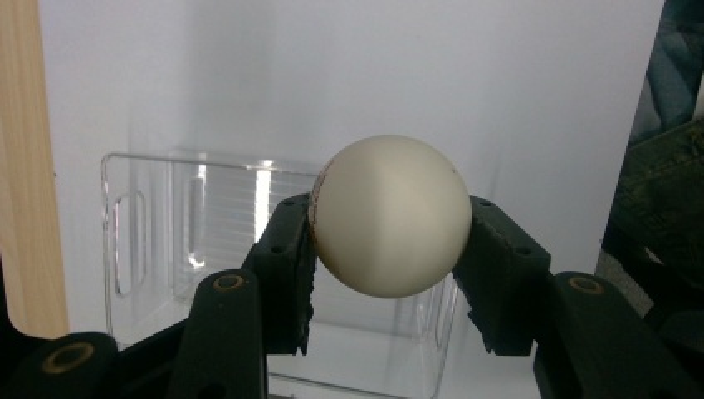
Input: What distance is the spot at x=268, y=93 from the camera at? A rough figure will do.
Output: Maybe 31 centimetres.
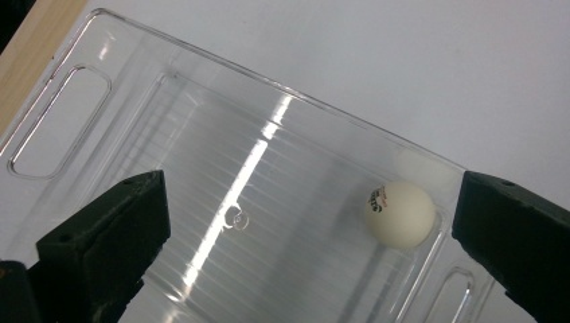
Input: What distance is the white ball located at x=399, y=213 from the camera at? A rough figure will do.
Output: Maybe 16 centimetres.
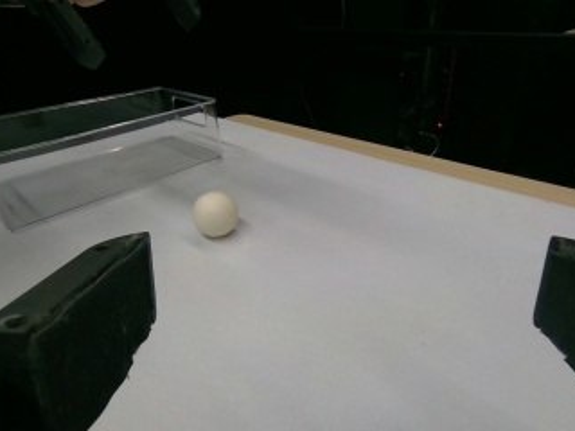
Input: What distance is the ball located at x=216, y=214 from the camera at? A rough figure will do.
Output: Maybe 33 centimetres.
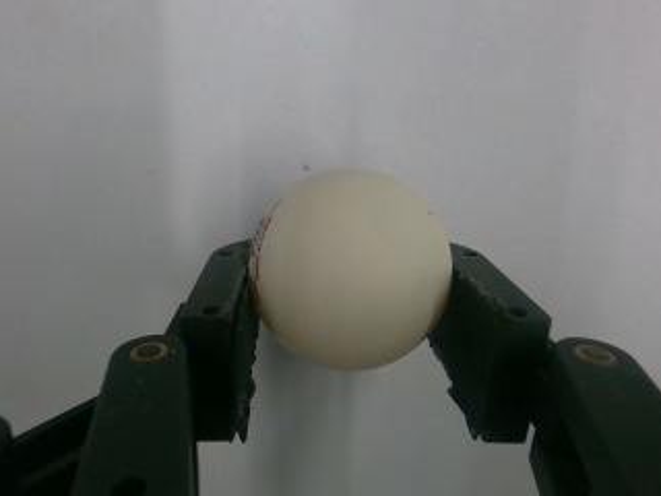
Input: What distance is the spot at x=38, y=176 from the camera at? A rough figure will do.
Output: Maybe 12 centimetres.
